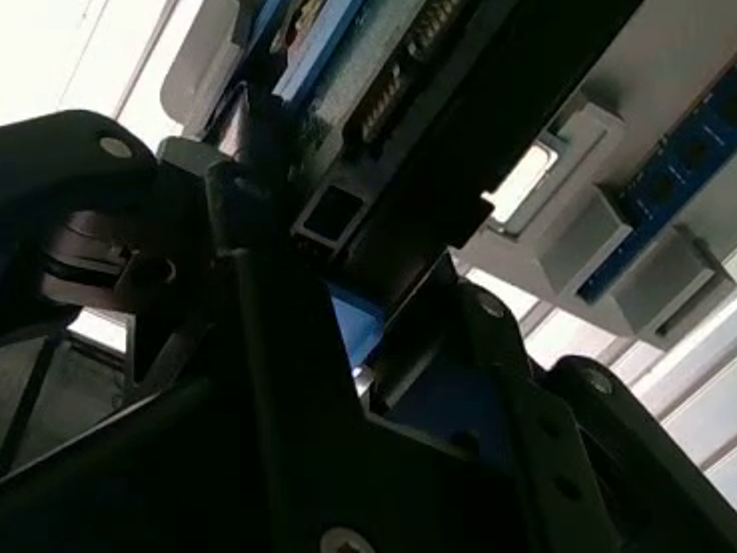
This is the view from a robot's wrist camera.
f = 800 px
Q: Okay, the surface at column 264, row 358 versus the surface at column 648, row 182: which one's closer to the camera? Tell me briefly.
A: Going with the surface at column 264, row 358.
Q: Does the surface at column 24, row 490 appear closer to the camera than the surface at column 140, row 16 in this picture?
A: Yep
Q: what depth is the surface at column 92, row 234 at
Tell me briefly.
A: Depth: 10.1 centimetres.
Q: Taking depth into account, what's the distance between the surface at column 28, row 296 and the surface at column 24, row 490? Tell me briefly.
A: It's about 4.0 centimetres.
Q: Need depth of the surface at column 28, row 296 from the camera. Tell me briefly.
A: Its depth is about 9.7 centimetres.
Q: Please tell me the depth of the surface at column 504, row 414 as seen from the camera. Tell me briefly.
A: The depth is 9.8 centimetres.
